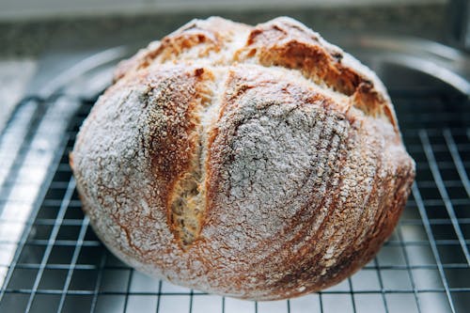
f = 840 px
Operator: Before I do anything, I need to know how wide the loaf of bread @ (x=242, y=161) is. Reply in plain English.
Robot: I'd estimate 22.0 centimetres.
